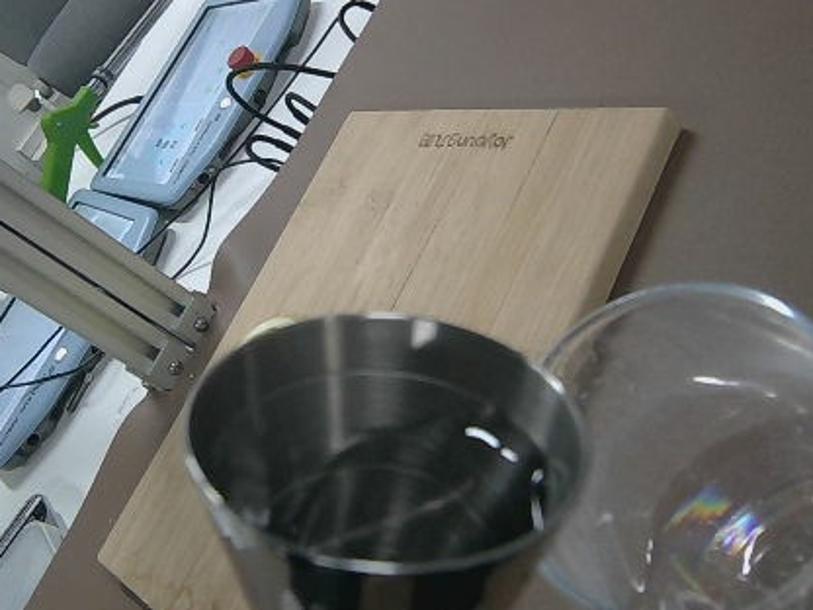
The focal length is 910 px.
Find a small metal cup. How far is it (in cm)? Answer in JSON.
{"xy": [385, 464], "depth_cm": 20.7}
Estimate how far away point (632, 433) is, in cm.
18.8
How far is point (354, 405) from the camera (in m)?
0.212
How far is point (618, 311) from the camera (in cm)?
17.6
